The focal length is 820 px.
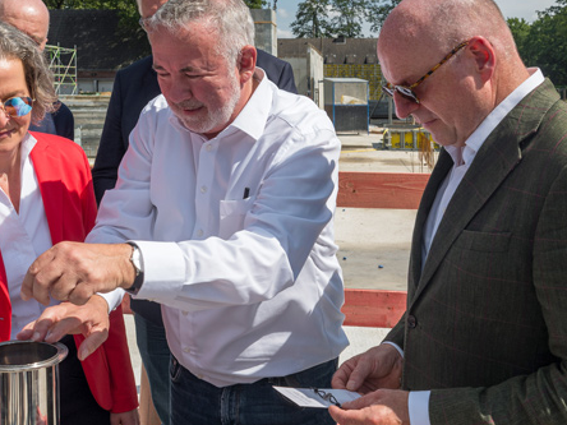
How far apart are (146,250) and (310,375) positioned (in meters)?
0.78

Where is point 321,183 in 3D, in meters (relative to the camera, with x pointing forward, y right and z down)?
(2.21, 0.10, -0.08)

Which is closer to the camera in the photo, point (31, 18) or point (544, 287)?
point (544, 287)

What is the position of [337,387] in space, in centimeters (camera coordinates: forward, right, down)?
(209, 14, 45)

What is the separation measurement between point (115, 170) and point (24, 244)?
1.51 metres

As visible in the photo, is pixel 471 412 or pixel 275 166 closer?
pixel 471 412

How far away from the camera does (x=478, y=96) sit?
1.76 m

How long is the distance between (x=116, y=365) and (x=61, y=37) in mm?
60039

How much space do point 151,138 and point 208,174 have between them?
1.08 ft

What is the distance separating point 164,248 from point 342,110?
3206cm

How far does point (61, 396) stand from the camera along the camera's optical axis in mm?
2256

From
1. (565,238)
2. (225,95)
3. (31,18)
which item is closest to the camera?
(565,238)

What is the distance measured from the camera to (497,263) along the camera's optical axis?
1668mm

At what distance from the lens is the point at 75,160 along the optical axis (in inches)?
99.7

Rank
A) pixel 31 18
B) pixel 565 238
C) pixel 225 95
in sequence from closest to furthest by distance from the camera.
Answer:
pixel 565 238 < pixel 225 95 < pixel 31 18

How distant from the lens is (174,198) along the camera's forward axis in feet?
7.92

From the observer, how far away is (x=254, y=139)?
7.48ft

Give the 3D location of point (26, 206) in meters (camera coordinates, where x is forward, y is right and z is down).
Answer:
(2.30, -0.74, -0.02)

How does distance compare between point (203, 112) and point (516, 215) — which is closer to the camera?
point (516, 215)

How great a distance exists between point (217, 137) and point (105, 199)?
0.43 m

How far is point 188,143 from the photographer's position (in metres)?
2.43

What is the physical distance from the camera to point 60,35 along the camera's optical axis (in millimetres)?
58935

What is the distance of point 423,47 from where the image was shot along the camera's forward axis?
173cm
